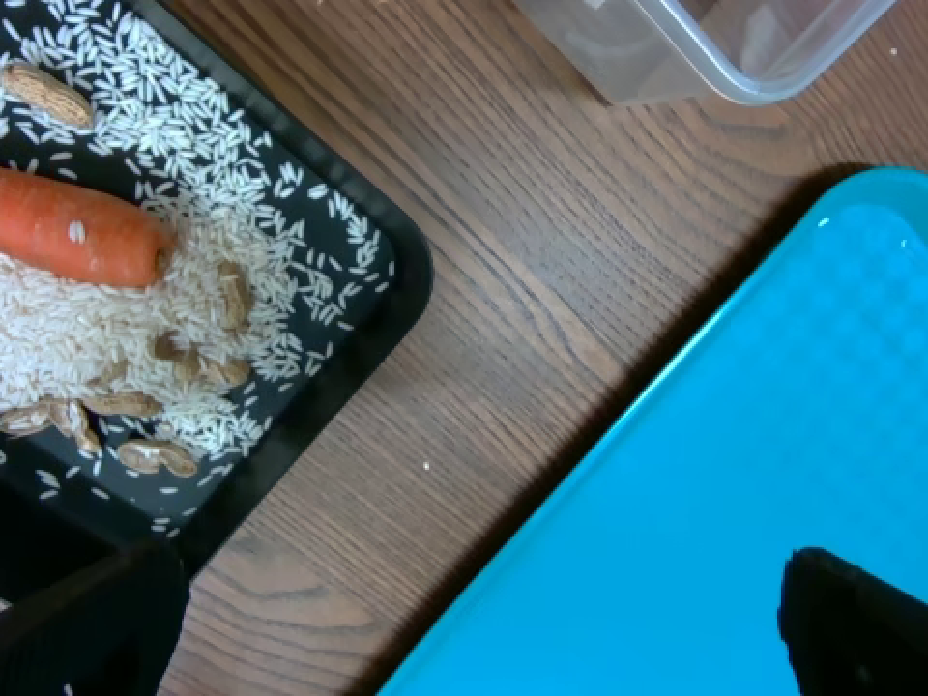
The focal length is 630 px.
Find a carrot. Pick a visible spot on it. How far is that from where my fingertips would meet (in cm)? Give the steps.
Where the fingertips would meet: pixel (479, 572), depth ≈ 9.5 cm
Carrot: pixel (8, 209), depth ≈ 19.6 cm
Forward = object depth - fingertip depth = 19.6 - 9.5 = 10.1 cm
Right of the fingertips ≈ -14.9 cm
Down from the fingertips ≈ -7.8 cm
Distance = √(forward² + right² + down²) = √(10.1² + (-14.9)² + (-7.8)²) = 19.6 cm
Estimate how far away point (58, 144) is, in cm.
21.5
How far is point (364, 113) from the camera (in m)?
0.235
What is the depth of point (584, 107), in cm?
24.9
